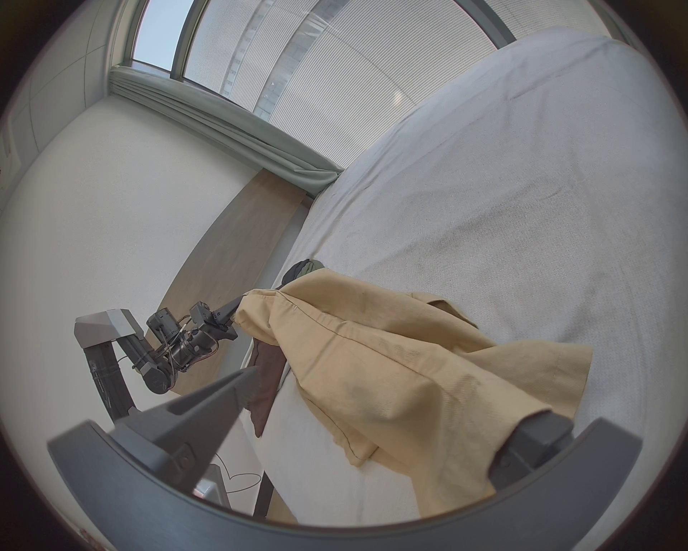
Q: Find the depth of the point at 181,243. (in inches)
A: It's roughly 32.4 in from the lens.
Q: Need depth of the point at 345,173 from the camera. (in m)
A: 1.050 m from the camera.
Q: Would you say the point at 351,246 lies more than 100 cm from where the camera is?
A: No.
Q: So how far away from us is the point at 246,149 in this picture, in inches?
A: Its depth is about 41.1 in.
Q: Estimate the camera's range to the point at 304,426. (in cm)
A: Estimated at 26.9 cm.
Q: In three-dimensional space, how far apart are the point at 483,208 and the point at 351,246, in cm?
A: The distance is about 31.2 cm.
